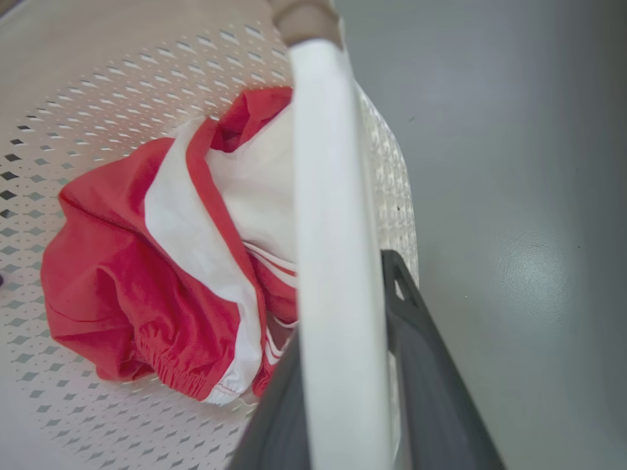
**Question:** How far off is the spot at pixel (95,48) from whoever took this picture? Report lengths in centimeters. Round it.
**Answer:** 13 centimeters

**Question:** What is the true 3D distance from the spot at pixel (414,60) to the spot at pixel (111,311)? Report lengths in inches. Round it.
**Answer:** 9 inches

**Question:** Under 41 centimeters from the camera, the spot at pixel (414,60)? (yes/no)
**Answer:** Yes

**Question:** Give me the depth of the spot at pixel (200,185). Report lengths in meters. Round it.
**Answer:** 0.16 meters

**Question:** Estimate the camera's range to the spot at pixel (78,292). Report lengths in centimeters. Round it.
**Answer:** 19 centimeters

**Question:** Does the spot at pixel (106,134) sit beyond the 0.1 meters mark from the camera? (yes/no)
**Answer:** Yes

